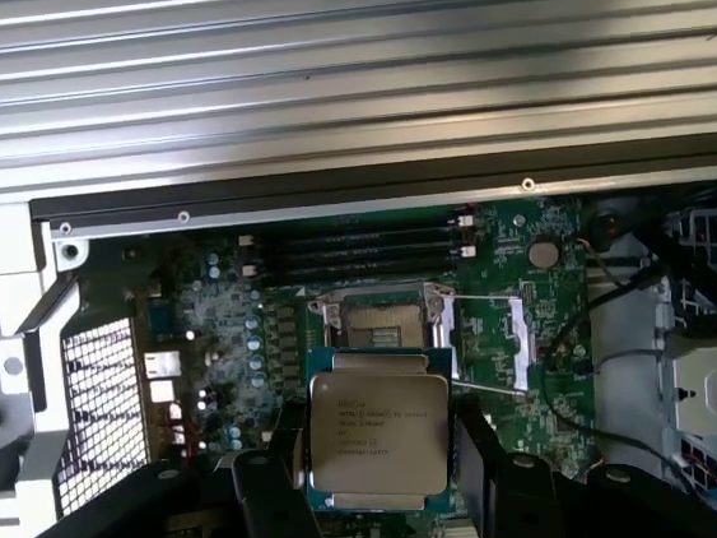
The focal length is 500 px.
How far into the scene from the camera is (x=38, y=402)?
22.1 cm

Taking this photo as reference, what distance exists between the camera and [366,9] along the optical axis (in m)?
0.37

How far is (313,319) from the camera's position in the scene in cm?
35.5

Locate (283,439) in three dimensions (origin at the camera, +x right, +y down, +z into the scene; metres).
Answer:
(-0.019, 0.042, 0.123)

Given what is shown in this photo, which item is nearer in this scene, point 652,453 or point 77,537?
point 77,537

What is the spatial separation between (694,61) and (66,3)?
0.46 metres

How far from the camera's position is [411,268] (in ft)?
1.15

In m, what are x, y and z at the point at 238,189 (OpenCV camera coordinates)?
(-0.048, -0.032, 0.199)

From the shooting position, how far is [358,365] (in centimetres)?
14.6

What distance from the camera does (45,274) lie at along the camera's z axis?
0.673 ft

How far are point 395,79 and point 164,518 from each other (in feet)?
1.12

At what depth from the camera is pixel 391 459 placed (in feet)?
0.46

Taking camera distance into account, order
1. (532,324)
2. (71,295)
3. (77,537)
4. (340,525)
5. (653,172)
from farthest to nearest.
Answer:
(532,324)
(340,525)
(71,295)
(653,172)
(77,537)

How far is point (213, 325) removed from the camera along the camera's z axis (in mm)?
357

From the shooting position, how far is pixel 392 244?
350mm

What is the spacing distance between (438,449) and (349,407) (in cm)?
2.7

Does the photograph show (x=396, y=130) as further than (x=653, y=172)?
Yes

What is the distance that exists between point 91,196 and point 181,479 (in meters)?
0.15

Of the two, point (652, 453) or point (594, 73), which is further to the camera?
point (594, 73)

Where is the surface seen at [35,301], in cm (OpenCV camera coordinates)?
(-13.7, 1.4, 20.6)

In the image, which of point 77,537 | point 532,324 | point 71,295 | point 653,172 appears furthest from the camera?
point 532,324

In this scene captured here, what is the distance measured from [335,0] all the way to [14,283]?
0.949 feet

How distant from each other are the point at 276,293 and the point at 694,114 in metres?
0.33
